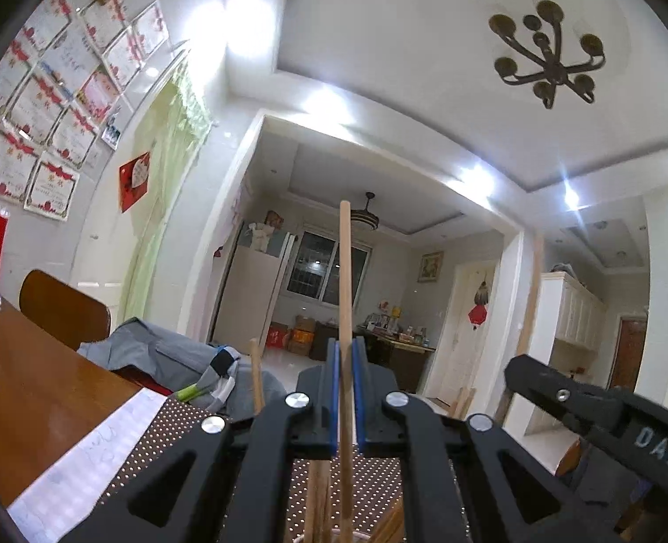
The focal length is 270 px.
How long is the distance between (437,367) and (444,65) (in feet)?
11.693

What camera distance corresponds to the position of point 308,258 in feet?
15.833

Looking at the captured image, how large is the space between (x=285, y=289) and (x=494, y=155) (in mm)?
3819

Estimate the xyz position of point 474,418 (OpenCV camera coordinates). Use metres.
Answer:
(0.041, 0.043, 0.063)

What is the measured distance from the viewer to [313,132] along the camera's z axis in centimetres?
223.3

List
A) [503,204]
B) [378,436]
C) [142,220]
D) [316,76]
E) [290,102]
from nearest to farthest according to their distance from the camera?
[378,436], [142,220], [316,76], [290,102], [503,204]

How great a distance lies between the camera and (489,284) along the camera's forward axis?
3.224 m

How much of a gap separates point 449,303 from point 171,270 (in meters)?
3.476

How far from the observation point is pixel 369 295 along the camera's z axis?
492.9cm

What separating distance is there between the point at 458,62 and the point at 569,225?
2.385 m

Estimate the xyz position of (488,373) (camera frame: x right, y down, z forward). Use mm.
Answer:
(1735, 1152, 2555)

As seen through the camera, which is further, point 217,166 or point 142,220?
point 217,166

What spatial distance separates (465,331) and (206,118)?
3872 millimetres

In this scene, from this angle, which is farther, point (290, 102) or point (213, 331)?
point (213, 331)

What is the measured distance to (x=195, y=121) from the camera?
62.88 inches

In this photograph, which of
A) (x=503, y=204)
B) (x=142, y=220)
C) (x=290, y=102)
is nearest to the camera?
(x=142, y=220)

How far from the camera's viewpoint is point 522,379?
3.70 inches

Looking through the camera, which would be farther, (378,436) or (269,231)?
(269,231)

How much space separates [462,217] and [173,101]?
11.394 feet

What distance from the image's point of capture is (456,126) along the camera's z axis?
6.198 feet

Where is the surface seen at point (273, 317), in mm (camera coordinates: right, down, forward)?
(-1057, 803, 4644)

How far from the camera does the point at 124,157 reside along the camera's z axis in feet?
3.559

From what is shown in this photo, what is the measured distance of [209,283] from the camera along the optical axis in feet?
8.299
